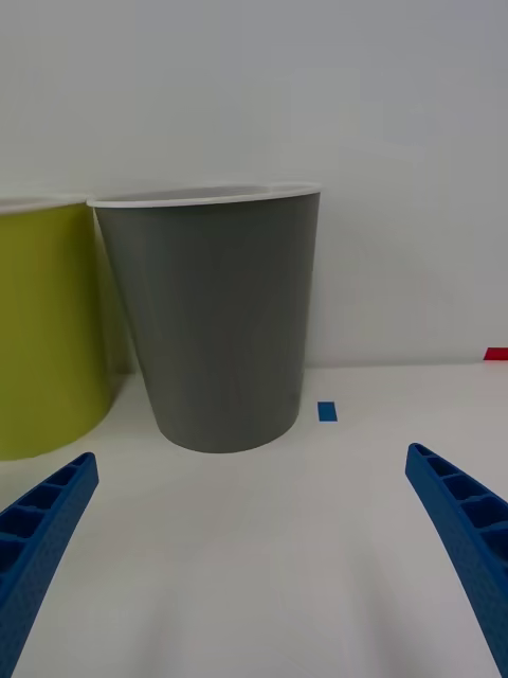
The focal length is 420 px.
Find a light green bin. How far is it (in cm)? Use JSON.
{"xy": [48, 327], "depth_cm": 36.3}
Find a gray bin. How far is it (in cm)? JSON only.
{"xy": [217, 323], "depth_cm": 32.9}
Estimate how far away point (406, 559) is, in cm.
27.8
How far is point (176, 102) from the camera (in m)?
0.42
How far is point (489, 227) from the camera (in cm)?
47.1
